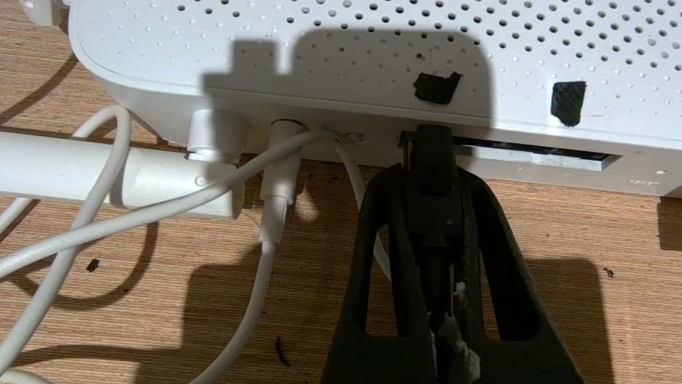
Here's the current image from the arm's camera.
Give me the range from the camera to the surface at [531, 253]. 13.8 cm
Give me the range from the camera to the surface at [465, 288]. 9.1 cm
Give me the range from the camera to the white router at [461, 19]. 12.0 cm
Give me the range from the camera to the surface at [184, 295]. 13.7 cm
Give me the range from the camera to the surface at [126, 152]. 12.0 cm
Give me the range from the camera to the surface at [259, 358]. 13.2 cm
